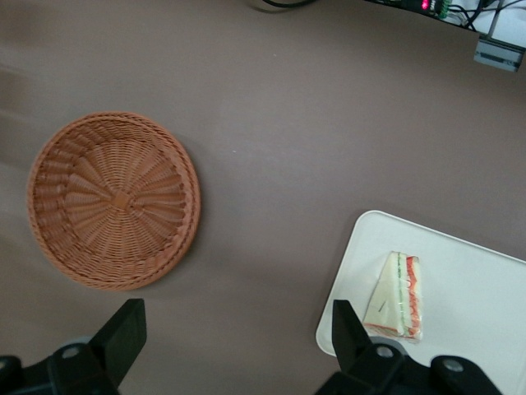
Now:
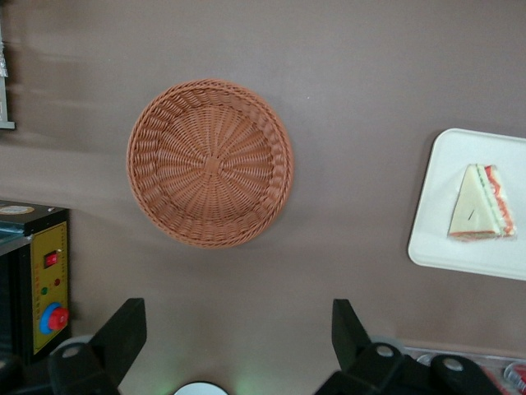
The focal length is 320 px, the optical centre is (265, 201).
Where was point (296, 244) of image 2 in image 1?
[196, 303]
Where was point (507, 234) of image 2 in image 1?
[411, 336]
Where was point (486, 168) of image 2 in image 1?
[407, 258]
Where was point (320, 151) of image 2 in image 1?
[238, 207]
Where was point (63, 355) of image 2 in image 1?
on the gripper
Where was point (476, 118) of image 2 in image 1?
[402, 204]
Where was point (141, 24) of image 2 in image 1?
[86, 51]
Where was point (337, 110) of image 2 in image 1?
[261, 169]
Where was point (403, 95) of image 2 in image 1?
[331, 166]
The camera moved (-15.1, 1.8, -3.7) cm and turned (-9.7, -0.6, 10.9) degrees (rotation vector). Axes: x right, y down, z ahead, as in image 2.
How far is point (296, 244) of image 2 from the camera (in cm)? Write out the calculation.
Match in image 1: (196, 303)
Lens distortion: small
Without the rotation = (196, 303) rotated by (9.7, 0.6, -10.9) degrees = (217, 256)
Disparity in x = 217 - 296 = -79 px
Pixels from centre = 217 - 265 = -48 px
Depth = (focal length * move right - pixels from centre * move ahead) / disparity = (320 * (-15.1) - (-48) * (-3.7)) / (-79) = (-4832 - 177.6) / (-79) = -5009.6 / (-79) = 63.4 cm
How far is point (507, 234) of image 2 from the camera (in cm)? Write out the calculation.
Match in image 1: (411, 336)
Lens distortion: small
Without the rotation = (411, 336) rotated by (9.7, 0.6, -10.9) degrees = (425, 248)
Disparity in x = 425 - 507 = -82 px
Pixels from centre = 425 - 265 = 160 px
Depth = (focal length * move right - pixels from centre * move ahead) / disparity = (320 * (-15.1) - 160 * (-3.7)) / (-82) = (-4832 - (-592)) / (-82) = -4240 / (-82) = 51.7 cm
